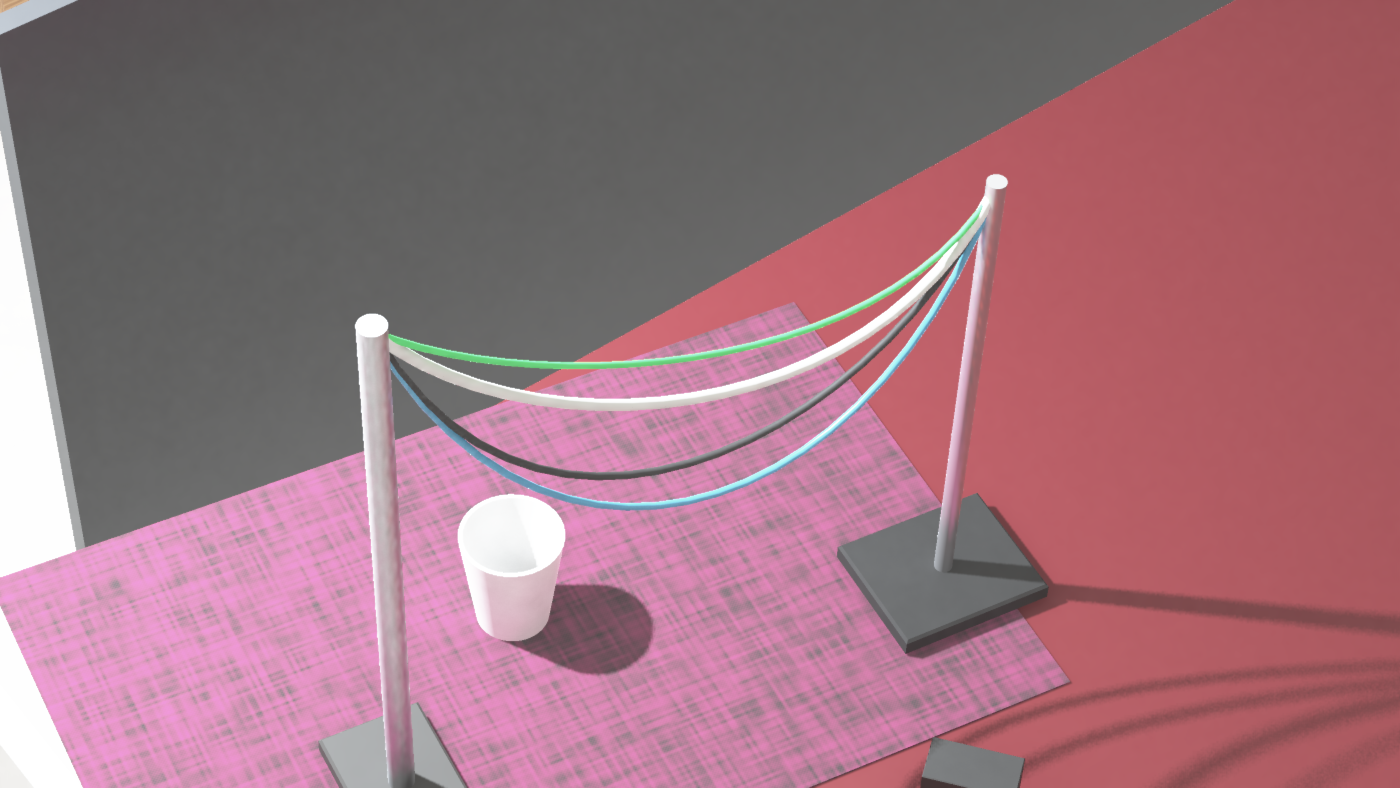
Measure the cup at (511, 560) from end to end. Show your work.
Actual size ≈ 10.2 cm
Opposite edges: (511, 495), (511, 640)
Size in pixels = 640 - 495 = 145 px
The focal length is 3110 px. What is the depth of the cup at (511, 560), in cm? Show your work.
Depth = focal length * actual size / size in pixels = 3110 * 10.2 / 145 = 218.8 cm
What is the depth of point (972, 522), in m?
2.249
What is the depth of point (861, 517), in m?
2.269
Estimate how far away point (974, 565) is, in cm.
222.2
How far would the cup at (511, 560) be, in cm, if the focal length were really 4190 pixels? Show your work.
Depth = focal length * actual size / size in pixels = 4190 * 10.2 / 145 = 294.7 cm
